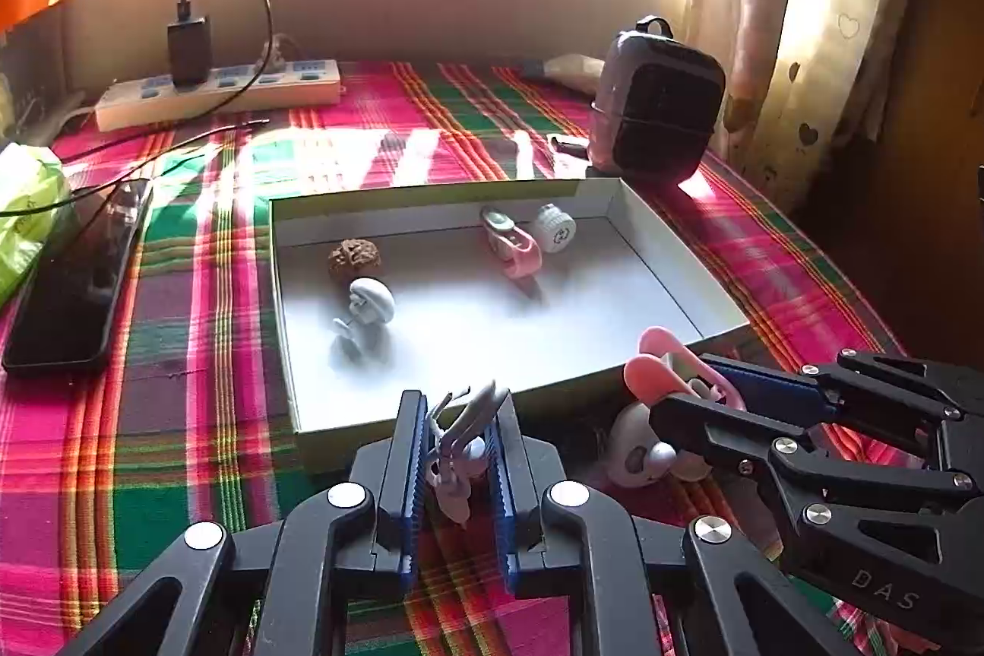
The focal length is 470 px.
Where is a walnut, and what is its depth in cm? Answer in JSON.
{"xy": [355, 259], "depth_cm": 23.4}
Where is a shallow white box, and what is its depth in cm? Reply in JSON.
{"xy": [558, 335], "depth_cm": 24.9}
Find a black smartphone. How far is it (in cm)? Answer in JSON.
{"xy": [68, 304], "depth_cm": 19.5}
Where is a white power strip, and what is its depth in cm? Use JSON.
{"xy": [308, 81], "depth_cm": 40.3}
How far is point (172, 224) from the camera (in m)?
0.27
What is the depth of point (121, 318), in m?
0.21
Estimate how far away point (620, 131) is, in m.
0.36
